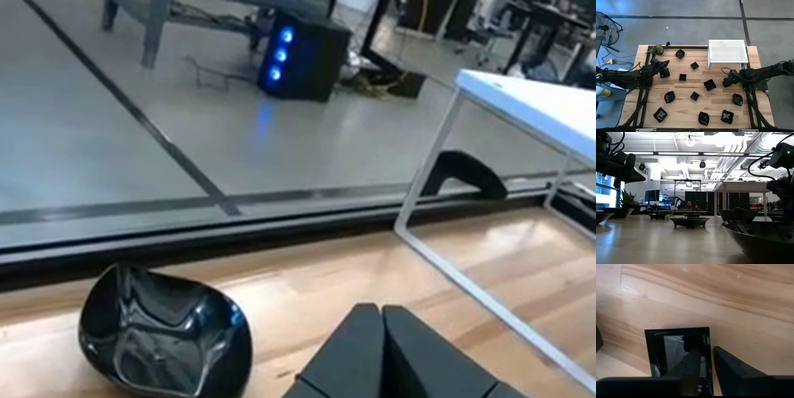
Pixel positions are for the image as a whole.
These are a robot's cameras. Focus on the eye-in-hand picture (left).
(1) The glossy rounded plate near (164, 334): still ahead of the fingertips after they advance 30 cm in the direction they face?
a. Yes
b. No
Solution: b.
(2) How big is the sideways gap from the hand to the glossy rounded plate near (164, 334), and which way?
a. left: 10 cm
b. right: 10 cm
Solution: a.
